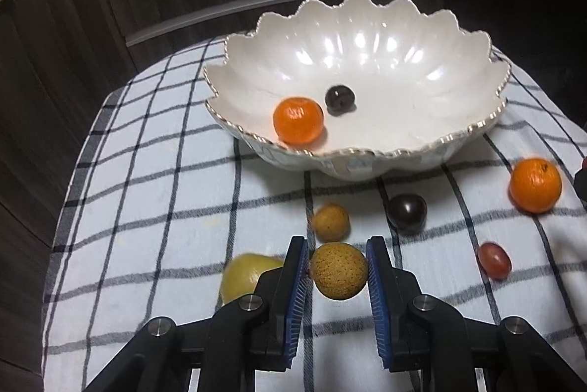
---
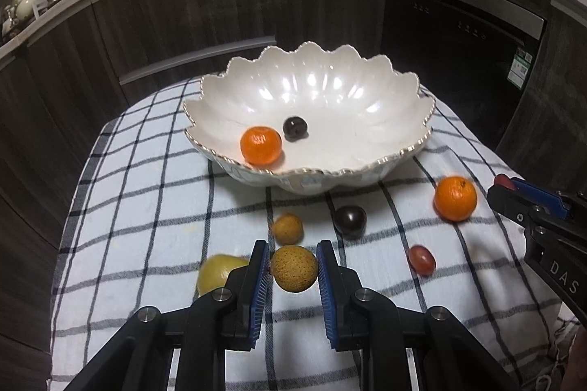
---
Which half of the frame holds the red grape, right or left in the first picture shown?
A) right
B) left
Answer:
A
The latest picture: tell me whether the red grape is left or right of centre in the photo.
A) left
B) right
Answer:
B
